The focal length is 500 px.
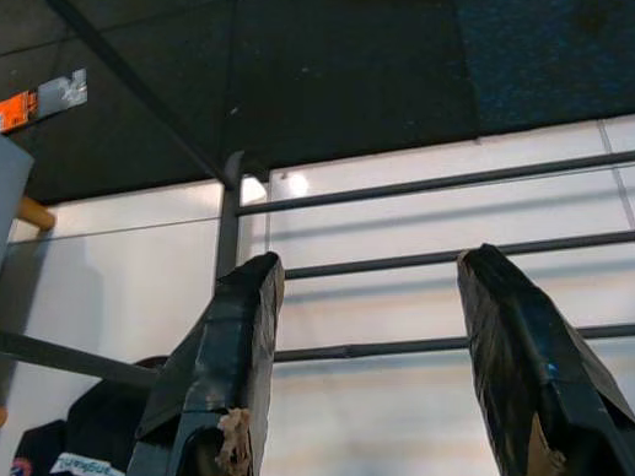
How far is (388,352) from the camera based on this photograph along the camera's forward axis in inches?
22.09

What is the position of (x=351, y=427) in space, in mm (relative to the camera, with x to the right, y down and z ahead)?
(44, 239, 636)

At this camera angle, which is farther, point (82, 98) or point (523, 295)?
point (82, 98)

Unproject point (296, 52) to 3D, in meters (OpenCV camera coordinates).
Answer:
(-0.037, -0.336, 0.886)

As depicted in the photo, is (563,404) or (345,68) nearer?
(563,404)

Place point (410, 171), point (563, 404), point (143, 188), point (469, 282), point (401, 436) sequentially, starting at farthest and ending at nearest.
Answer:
point (143, 188) > point (410, 171) > point (401, 436) > point (469, 282) > point (563, 404)

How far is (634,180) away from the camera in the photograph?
0.65 metres

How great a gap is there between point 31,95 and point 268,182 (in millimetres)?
592

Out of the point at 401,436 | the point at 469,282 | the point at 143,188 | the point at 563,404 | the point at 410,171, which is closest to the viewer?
the point at 563,404

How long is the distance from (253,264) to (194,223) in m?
0.74

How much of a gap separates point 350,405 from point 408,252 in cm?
22.0

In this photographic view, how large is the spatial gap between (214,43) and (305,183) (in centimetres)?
37.2

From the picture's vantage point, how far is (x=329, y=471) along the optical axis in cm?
62.4

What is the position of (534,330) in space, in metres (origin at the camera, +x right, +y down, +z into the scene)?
(0.033, 0.014, 0.075)

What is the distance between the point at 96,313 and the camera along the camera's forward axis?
0.81 meters

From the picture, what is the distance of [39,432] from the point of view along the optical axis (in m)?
0.74

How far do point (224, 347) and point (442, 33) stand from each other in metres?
0.85

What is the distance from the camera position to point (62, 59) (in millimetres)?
1039

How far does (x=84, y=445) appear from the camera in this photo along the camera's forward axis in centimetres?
67.3

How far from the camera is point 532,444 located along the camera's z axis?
0.07m

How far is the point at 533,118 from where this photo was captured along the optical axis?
2.350ft

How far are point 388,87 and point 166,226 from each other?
1.430 feet

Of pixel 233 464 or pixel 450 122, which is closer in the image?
pixel 233 464
